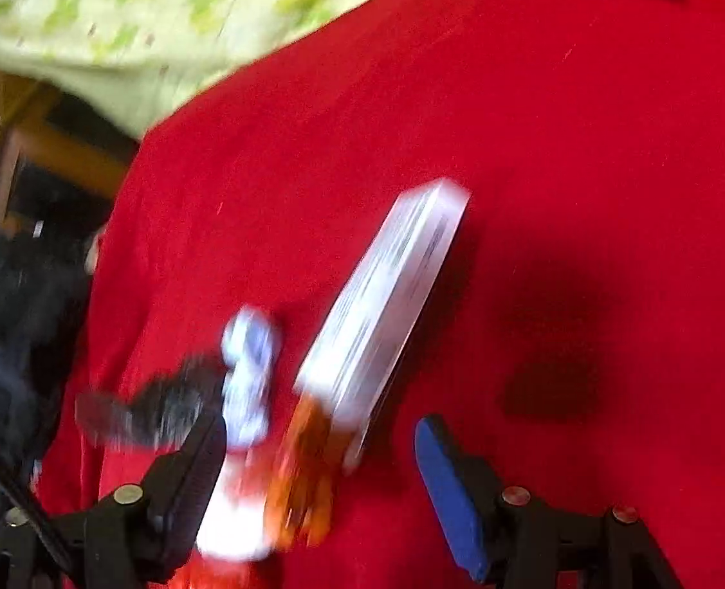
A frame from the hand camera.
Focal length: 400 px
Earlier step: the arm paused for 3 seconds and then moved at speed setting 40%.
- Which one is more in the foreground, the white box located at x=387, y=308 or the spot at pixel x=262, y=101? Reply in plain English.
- the white box located at x=387, y=308
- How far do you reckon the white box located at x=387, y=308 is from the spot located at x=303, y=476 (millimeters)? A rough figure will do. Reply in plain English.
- They're about 77 mm apart.
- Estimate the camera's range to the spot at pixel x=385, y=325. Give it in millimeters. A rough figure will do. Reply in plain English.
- Maybe 155 mm.
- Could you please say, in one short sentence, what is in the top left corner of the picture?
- It is a pale fabric with a green pattern.
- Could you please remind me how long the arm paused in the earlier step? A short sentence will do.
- The arm paused for 3 seconds.
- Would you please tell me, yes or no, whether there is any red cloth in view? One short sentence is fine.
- Yes, there is red cloth in view.
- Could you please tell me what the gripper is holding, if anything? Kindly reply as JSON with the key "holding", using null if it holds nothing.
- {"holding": null}
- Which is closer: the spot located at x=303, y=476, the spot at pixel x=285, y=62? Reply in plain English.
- The spot located at x=303, y=476.
